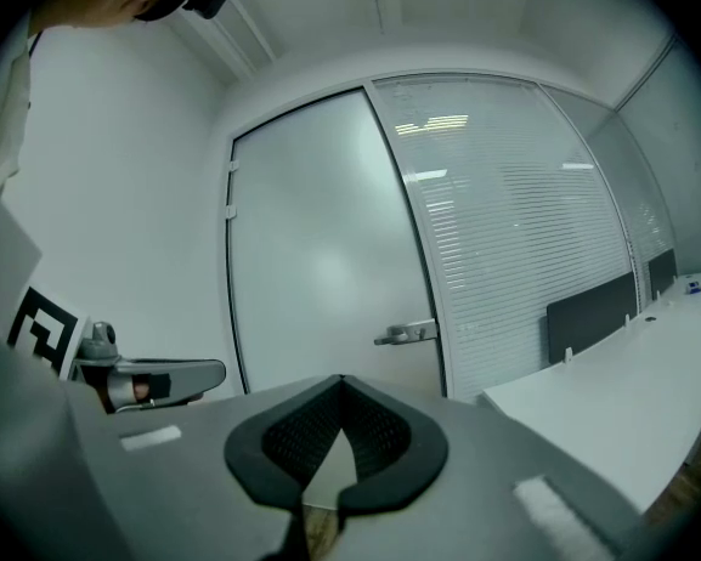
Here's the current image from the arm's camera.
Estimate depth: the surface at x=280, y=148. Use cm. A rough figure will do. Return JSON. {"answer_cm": 83}
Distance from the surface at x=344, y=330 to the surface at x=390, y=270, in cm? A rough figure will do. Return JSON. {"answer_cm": 28}
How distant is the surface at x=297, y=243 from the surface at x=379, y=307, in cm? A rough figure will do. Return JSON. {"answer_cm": 42}
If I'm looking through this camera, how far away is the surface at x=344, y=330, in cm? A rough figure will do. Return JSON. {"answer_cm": 65}
